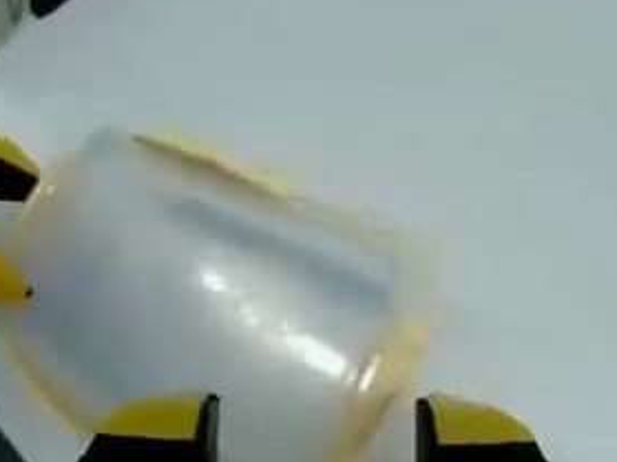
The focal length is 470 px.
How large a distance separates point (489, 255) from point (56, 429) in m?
0.242

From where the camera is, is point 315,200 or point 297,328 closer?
point 297,328

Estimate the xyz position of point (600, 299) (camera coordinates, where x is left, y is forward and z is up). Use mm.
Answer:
(-129, 178, -33)

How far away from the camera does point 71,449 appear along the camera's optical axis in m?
0.209

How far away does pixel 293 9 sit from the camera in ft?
1.023

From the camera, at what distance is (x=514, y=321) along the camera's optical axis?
0.186 metres

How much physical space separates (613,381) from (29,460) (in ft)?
0.978

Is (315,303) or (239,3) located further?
(239,3)

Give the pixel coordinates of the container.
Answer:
(200,297)

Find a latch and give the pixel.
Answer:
(211, 162)

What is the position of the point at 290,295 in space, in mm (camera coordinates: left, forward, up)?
(8, 211, -29)

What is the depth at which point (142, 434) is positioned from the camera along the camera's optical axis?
81mm

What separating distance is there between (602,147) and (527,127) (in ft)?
0.141

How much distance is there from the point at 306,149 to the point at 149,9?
23.8 cm

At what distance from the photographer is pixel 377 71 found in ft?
0.866

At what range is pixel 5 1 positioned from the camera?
0.734 metres

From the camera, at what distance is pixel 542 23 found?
0.250 meters

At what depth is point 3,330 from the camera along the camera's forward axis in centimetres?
25.2
